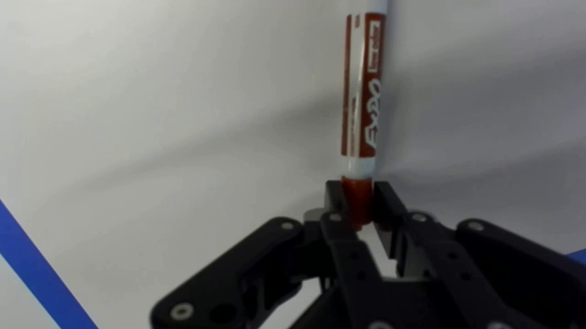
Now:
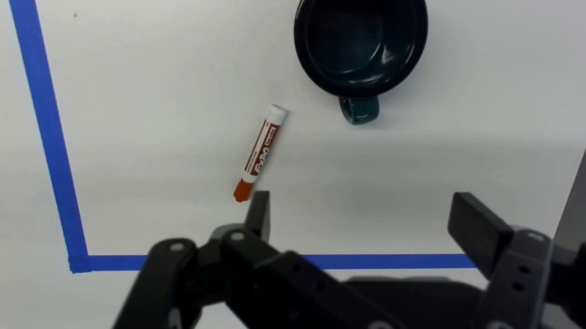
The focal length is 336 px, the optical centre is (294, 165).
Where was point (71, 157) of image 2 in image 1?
[36, 243]
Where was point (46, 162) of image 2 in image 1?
[5, 266]
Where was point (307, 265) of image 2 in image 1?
on the gripper
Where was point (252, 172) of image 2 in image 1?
[363, 149]
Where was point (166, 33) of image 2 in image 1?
out of view
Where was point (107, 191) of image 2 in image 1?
[118, 279]
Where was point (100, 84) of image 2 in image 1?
[9, 91]
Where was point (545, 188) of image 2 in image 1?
out of view
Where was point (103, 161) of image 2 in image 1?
[86, 230]
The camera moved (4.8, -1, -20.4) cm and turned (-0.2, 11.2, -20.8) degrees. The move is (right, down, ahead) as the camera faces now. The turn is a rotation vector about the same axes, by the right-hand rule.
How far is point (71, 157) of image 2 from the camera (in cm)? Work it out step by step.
Same point in image 1: (36, 243)
Lens distortion: small
With the camera's turn undone = (36, 243) rotated by (0.2, -11.2, 20.8) degrees = (-102, 128)
Shift in x = -102 - 71 = -173 px
Pixels from centre = -102 - 294 = -396 px
Depth = (focal length * move right - pixels from centre * move ahead) / shift = (336 * 4.8 - (-396) * (-20.4)) / (-173) = (1612.8 - 8078.4) / (-173) = -6465.6 / (-173) = 37.4 cm
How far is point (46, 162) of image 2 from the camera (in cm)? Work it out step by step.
Same point in image 1: (5, 266)
Lens distortion: small
With the camera's turn undone = (5, 266) rotated by (0.2, -11.2, 20.8) degrees = (-157, 140)
Shift in x = -157 - 46 = -203 px
Pixels from centre = -157 - 294 = -451 px
Depth = (focal length * move right - pixels from centre * move ahead) / shift = (336 * 4.8 - (-451) * (-20.4)) / (-203) = (1612.8 - 9200.4) / (-203) = -7587.6 / (-203) = 37.4 cm
